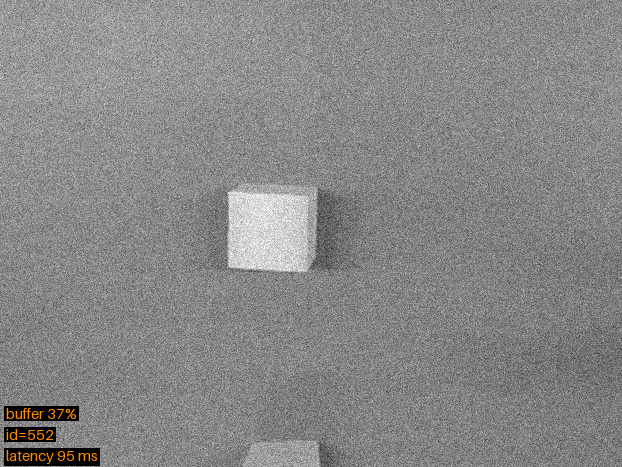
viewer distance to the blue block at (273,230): 0.528 m
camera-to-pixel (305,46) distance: 0.562 m
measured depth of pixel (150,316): 0.619 m
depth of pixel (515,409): 0.597 m
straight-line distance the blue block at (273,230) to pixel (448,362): 0.202 m
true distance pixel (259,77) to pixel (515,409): 0.365 m
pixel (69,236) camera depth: 0.613 m
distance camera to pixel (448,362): 0.596 m
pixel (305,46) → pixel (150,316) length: 0.267 m
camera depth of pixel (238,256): 0.535 m
